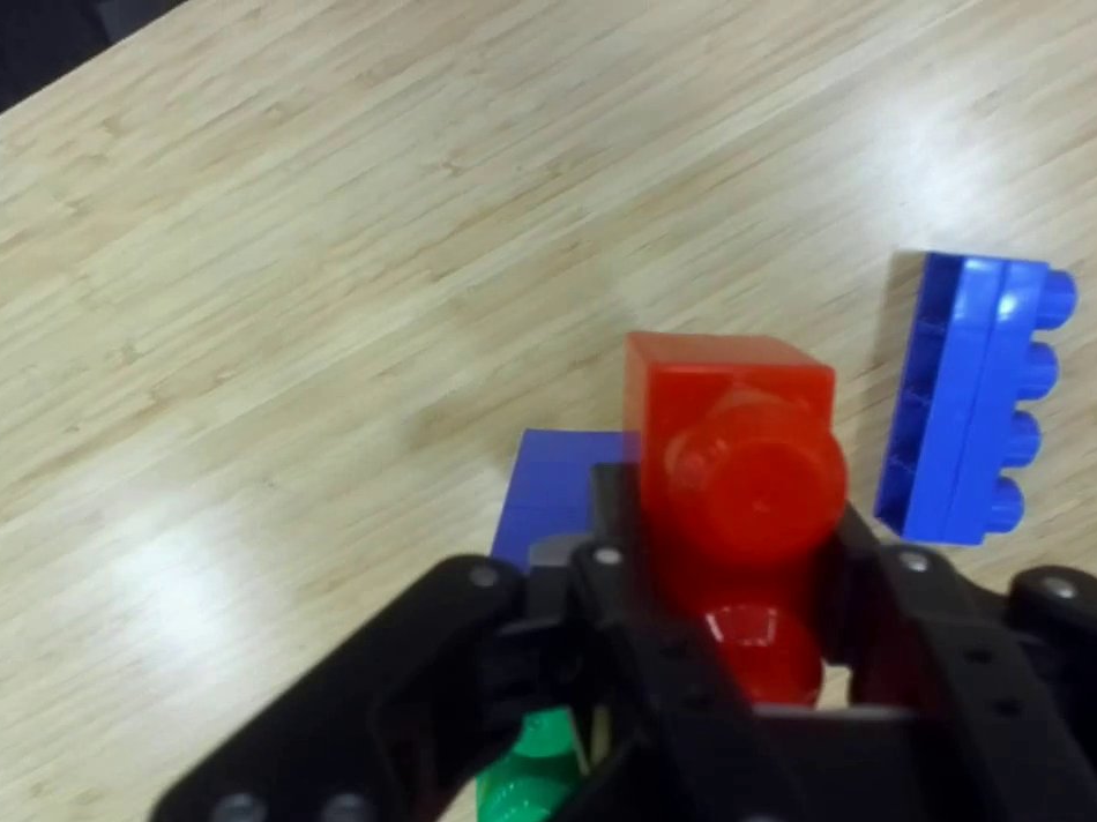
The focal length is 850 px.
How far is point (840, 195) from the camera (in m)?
0.367
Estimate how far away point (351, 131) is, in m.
0.343
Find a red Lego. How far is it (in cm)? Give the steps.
Position in the image: (729, 396)
Edge pixels: (642, 517), (838, 517)
Apparent size = 838 - 642 = 196 px
Physical size ≈ 3.1 cm
Distance = focal length * physical size / apparent size = 850 * 3.1 / 196 = 13.4 cm
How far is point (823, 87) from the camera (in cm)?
35.4
